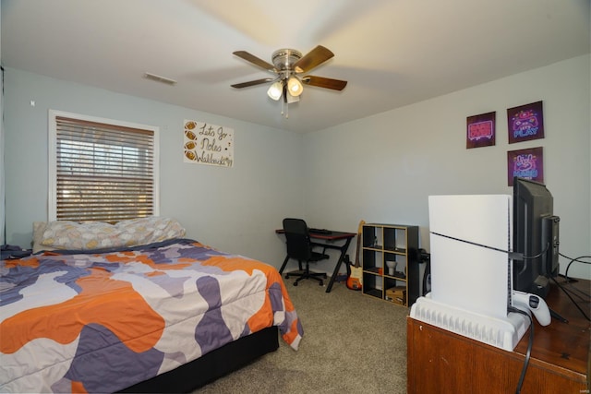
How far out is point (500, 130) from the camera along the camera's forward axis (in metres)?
2.58

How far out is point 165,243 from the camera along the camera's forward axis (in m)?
2.71

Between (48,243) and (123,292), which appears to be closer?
(123,292)

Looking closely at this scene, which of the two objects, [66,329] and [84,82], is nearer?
[66,329]

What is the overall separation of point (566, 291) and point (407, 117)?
237 centimetres

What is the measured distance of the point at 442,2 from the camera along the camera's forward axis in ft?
5.16

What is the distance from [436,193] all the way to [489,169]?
1.82 ft

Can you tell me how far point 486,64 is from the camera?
7.47ft

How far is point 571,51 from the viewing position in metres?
2.10

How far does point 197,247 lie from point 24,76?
2148 mm

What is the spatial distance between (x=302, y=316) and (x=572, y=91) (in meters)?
3.09

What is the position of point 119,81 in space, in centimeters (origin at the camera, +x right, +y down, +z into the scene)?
(-170, -111, 255)

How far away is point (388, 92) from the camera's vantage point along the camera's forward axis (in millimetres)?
2867

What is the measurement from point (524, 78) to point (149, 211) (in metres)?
4.02

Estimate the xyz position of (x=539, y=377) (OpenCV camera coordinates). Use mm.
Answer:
(746, 553, 808)

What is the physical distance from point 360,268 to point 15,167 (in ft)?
12.0

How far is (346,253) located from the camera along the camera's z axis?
386 cm

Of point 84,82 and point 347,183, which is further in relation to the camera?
point 347,183

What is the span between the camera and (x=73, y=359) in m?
1.16

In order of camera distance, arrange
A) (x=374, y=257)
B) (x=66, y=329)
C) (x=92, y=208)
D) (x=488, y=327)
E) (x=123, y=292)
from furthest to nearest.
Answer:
(x=374, y=257) → (x=92, y=208) → (x=123, y=292) → (x=66, y=329) → (x=488, y=327)

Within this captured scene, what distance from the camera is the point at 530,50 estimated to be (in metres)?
2.08

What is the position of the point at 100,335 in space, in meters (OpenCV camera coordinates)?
(-0.91, 0.65, 1.23)

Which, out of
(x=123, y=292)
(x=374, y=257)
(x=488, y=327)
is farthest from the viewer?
(x=374, y=257)
